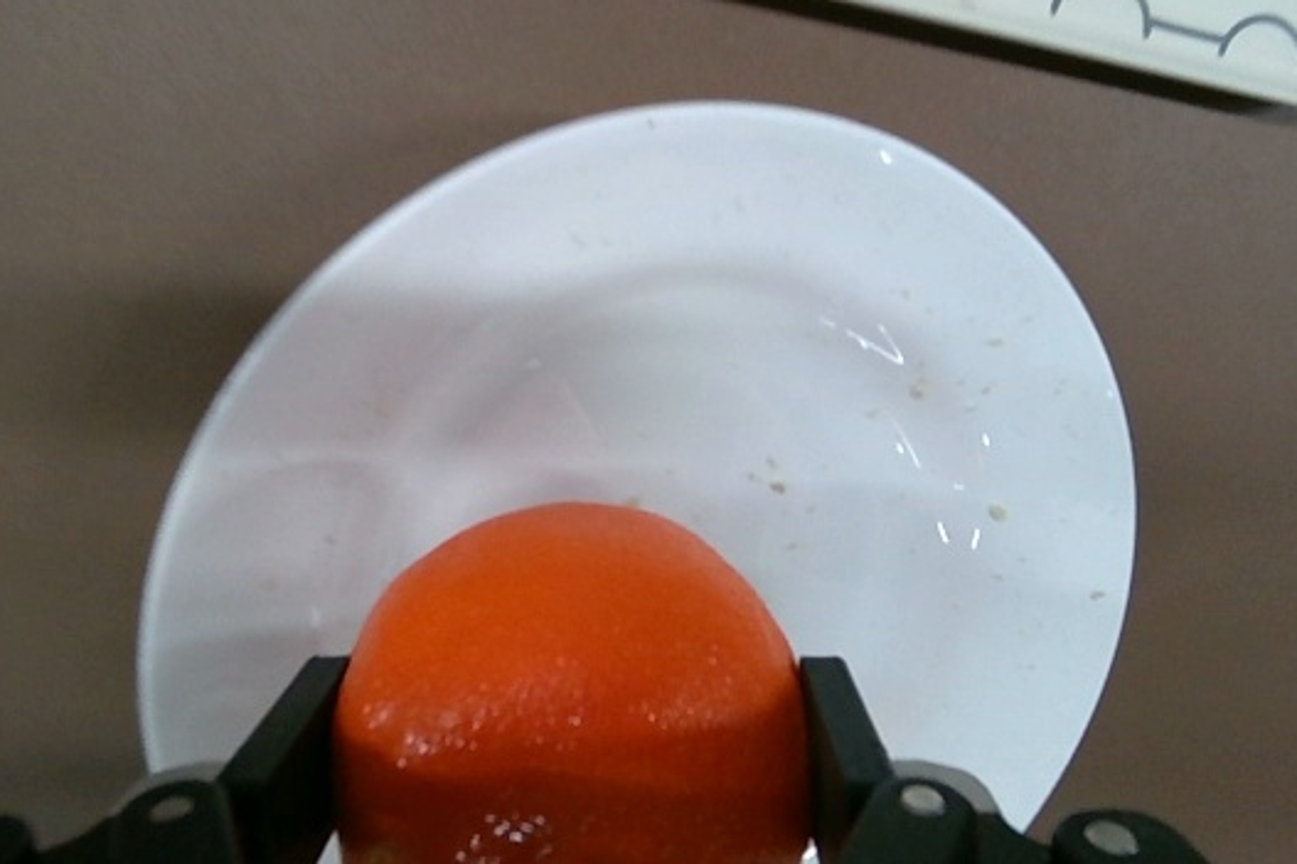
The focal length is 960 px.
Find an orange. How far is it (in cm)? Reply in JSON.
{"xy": [569, 734], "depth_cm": 12.3}
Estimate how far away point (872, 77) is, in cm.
22.7
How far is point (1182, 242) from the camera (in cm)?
26.4
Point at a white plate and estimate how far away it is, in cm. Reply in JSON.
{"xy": [744, 321], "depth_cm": 21.9}
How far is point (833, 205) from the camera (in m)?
0.20
